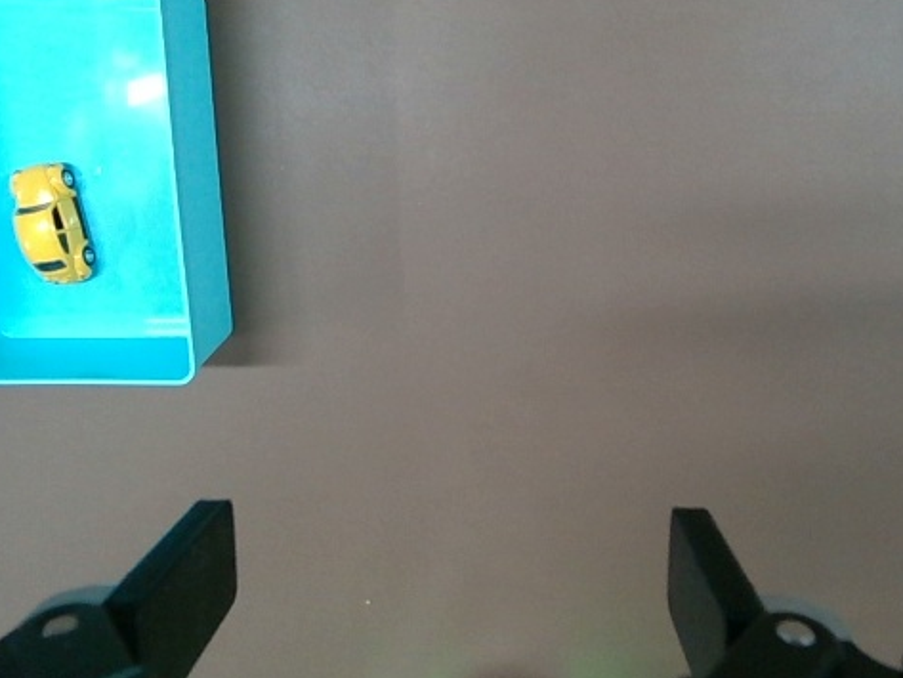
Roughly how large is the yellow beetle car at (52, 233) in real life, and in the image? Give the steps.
True size ≈ 10.3 cm
Edge pixels: (35, 167), (65, 283)
Size in the image = sqrt((65 - 35)^2 + (283 - 167)^2) = 120 px
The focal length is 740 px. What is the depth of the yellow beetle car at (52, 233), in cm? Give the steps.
Distance = focal length * true size / size in the image = 740 * 10.3 / 120 = 63.5 cm
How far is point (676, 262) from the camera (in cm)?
64.4
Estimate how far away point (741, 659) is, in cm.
10.0
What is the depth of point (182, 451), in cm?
69.6
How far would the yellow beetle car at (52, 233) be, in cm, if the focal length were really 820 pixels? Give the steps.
Distance = focal length * true size / size in the image = 820 * 10.3 / 120 = 70.4 cm
